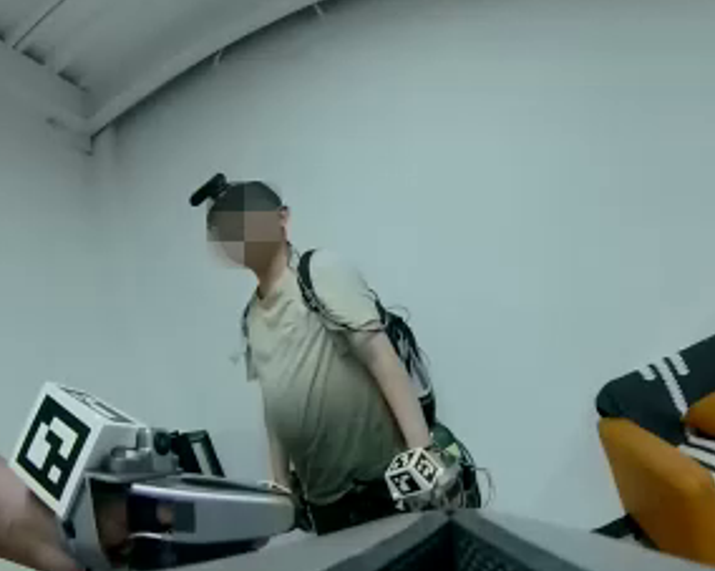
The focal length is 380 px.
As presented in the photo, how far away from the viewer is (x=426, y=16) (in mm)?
1624

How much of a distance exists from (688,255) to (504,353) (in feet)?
2.817

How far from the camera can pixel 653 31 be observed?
4.165ft

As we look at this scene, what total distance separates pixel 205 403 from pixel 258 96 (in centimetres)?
147.6

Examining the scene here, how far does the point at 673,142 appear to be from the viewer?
119.7 centimetres

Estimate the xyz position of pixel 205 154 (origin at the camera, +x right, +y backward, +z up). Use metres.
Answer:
(-0.775, -1.900, 0.648)

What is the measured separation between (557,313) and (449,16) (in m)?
1.473

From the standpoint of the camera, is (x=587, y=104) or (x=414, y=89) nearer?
(x=587, y=104)

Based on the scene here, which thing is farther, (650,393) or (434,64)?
(434,64)

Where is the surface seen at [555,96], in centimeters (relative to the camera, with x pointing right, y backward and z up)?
(79.5, -138.6, 82.8)

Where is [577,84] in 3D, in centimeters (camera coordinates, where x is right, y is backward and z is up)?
(89.7, -136.0, 90.0)

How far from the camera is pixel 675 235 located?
115.7 centimetres

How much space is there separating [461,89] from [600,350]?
1.242m

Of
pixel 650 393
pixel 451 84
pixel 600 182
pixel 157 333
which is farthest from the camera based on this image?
pixel 157 333

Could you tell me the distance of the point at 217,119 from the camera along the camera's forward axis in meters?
1.907

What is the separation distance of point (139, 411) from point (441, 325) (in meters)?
1.609

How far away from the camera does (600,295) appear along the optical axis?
123.4 centimetres

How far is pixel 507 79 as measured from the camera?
1.462 meters

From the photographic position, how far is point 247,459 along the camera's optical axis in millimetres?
1642

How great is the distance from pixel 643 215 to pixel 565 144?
1.417 feet

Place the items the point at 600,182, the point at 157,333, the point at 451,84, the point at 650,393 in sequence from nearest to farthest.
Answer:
the point at 650,393, the point at 600,182, the point at 451,84, the point at 157,333

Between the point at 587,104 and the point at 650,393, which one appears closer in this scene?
the point at 650,393

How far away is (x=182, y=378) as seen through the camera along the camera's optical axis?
1.805m
